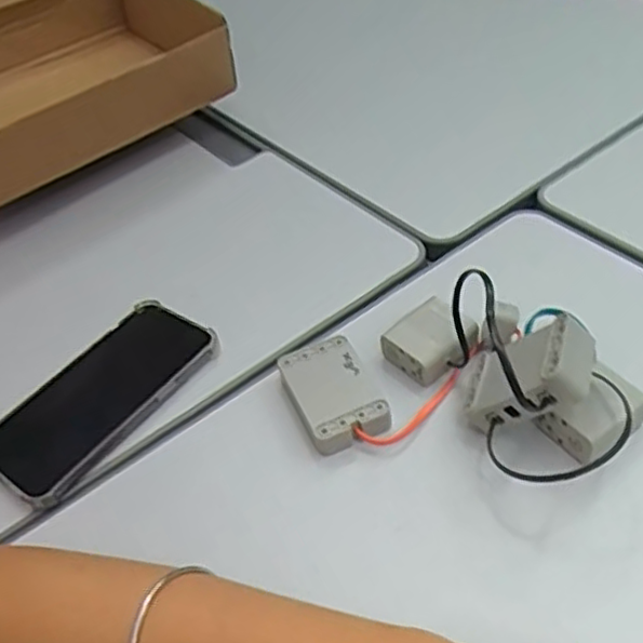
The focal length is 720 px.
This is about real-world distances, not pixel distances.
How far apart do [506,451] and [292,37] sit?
910 millimetres

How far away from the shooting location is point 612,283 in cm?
51.3

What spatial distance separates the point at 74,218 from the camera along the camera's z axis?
665 mm

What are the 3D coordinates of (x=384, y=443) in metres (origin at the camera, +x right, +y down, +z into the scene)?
(0.039, 0.076, 0.441)

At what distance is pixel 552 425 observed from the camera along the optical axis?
0.420 m

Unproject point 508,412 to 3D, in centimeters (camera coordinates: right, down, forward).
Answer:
(10.9, 5.3, 41.1)

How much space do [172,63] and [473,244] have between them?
30.6 cm

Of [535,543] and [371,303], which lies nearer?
[535,543]

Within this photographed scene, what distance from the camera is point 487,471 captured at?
42.3cm

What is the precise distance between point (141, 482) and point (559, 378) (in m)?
0.262

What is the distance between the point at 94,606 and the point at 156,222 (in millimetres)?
375

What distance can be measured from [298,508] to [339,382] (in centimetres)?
8.3

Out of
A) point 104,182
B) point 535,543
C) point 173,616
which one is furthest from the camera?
point 104,182

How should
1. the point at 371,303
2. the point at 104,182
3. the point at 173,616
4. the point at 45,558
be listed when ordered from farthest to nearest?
the point at 104,182, the point at 371,303, the point at 45,558, the point at 173,616

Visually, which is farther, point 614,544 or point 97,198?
point 97,198

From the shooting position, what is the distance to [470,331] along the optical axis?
1.551ft

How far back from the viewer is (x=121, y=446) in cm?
46.7

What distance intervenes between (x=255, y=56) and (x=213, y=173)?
0.566 meters

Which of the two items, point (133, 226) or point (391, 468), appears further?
point (133, 226)

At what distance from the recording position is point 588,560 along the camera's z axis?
374 mm

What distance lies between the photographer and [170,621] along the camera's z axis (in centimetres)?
31.5

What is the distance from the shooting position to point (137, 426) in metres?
0.472

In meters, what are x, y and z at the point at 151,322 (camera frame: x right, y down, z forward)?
(-0.126, 0.001, 0.534)
